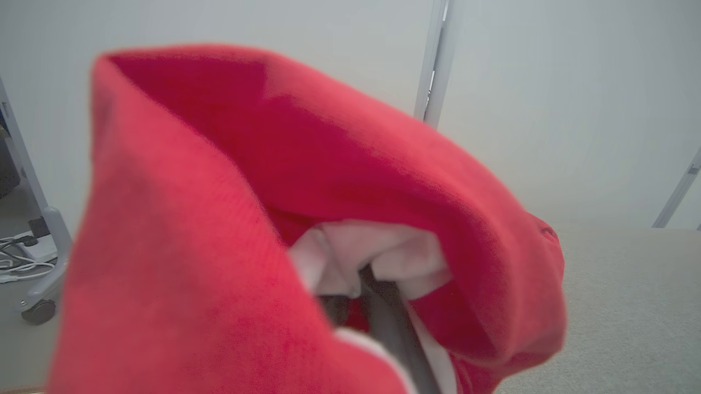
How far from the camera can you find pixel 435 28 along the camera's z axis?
0.65 meters

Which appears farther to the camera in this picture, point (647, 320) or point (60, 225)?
point (60, 225)

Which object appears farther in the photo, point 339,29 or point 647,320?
point 339,29

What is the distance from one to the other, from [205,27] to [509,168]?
0.90 metres

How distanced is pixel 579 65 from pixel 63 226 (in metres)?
1.46

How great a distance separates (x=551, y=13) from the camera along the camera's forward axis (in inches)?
25.72

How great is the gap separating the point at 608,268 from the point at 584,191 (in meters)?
0.74

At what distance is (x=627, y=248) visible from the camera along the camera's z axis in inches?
15.99

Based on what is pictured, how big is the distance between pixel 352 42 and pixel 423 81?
20.8cm

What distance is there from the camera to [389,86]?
2.244 ft

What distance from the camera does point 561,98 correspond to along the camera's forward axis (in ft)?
2.50

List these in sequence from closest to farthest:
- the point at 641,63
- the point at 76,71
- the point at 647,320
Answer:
the point at 647,320, the point at 76,71, the point at 641,63

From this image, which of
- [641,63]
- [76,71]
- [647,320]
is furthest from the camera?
[641,63]

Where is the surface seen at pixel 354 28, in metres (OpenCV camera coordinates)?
(0.012, -0.383, 0.610)

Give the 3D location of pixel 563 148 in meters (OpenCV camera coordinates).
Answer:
(0.676, -0.151, 0.836)

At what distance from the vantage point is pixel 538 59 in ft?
2.31

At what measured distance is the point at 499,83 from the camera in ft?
2.39

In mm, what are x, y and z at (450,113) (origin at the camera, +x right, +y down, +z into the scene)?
(280, -229, 744)

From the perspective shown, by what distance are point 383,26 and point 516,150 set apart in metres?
0.54

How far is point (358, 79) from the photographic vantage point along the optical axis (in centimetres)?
66.3

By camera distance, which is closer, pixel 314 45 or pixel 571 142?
pixel 314 45

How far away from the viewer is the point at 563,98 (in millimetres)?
763

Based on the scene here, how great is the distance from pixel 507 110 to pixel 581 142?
0.979ft
